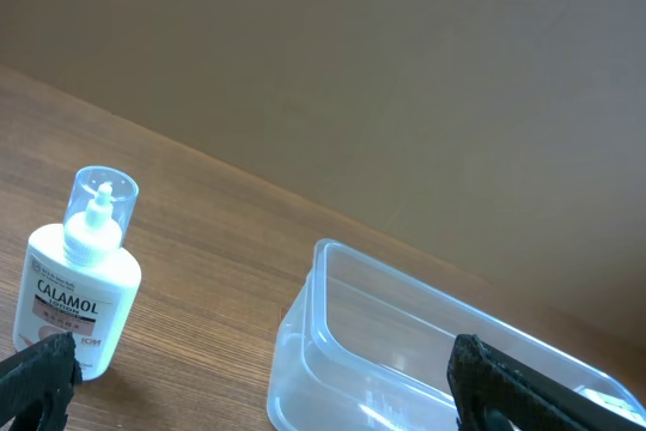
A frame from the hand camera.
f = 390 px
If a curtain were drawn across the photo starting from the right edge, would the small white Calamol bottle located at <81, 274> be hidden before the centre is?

no

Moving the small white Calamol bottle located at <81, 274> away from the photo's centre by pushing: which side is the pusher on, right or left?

right

